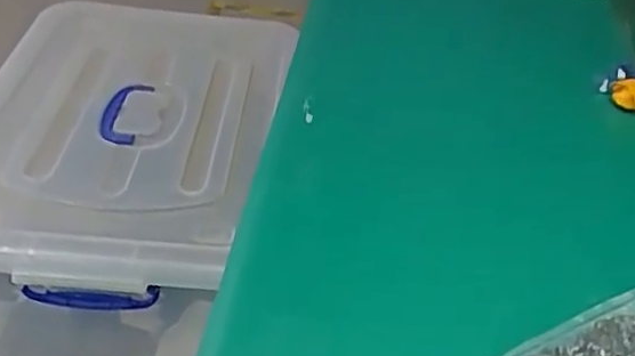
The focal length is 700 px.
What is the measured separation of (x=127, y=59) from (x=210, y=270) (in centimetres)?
50.9

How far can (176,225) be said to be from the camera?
3.042 ft

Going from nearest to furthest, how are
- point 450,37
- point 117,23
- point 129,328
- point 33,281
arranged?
point 450,37
point 33,281
point 129,328
point 117,23

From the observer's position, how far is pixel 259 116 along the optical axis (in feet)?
4.437

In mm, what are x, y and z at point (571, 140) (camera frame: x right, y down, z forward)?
(237, -35, 645)

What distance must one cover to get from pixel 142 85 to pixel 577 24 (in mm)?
731

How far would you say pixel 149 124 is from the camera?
105.6cm

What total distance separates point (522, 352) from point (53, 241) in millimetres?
676

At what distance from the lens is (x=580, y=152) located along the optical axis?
0.645 m

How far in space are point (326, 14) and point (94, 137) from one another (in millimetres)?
437

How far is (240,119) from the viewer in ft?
4.537

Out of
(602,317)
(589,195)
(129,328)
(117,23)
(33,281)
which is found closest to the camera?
(602,317)

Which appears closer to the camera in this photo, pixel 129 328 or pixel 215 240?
pixel 215 240

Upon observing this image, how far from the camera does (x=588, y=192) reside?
0.669 meters

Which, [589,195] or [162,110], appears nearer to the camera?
[589,195]

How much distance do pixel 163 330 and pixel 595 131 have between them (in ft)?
2.301

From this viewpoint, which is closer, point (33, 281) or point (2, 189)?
point (33, 281)

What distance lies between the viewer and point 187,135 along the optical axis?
1.228m

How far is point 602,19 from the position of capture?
685 millimetres

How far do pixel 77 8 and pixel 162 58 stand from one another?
0.686 feet

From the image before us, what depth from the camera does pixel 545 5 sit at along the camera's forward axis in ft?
2.349

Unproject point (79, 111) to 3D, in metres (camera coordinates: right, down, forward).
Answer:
(-0.374, -0.105, 1.123)

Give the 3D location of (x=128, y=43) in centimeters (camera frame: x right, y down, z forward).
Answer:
(-32.8, -23.3, 123.4)
